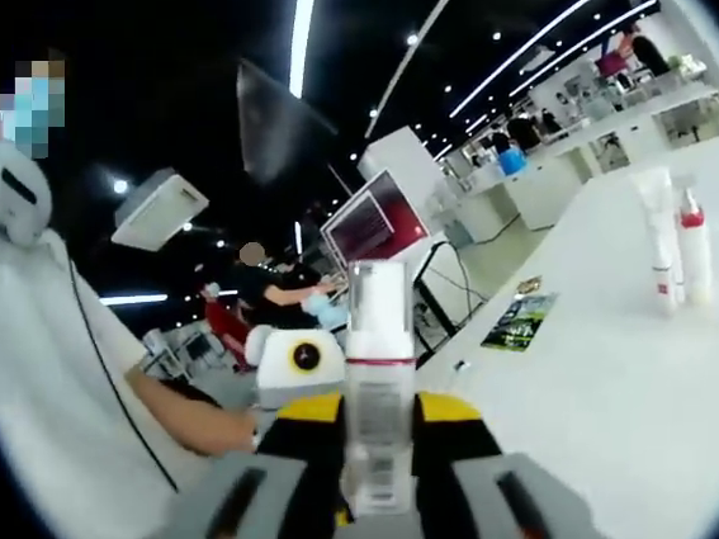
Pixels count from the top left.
Please identify which of the monitor located at (360, 218) and the green leaflet located at (518, 321) is nearest the camera.
the green leaflet
I want to know how far the monitor located at (360, 218) is from pixel (170, 216). In feet, please.
8ft
Please compute the straight-line distance between the green leaflet located at (518, 321) and pixel (206, 332). In feet, please.
16ft
